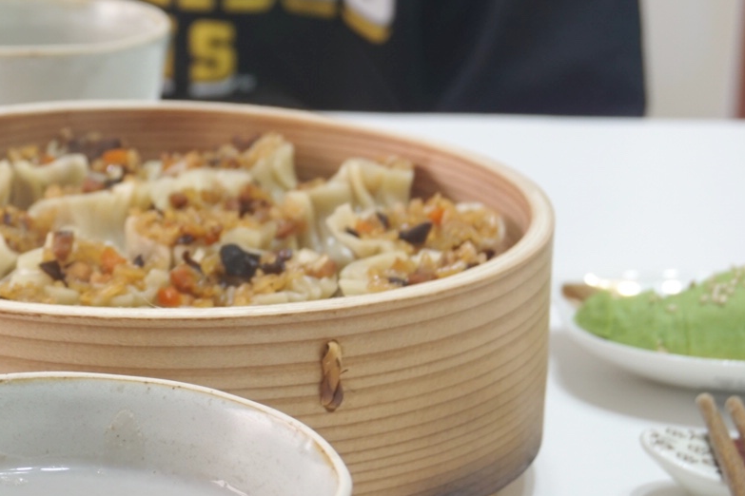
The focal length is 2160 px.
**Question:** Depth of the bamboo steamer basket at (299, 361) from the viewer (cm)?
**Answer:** 55.6 cm.

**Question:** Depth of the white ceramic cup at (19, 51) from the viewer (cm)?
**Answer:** 78.5 cm.

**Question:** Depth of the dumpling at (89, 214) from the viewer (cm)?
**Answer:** 68.3 cm.

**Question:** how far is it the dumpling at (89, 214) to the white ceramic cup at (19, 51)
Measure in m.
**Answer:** 0.120 m.

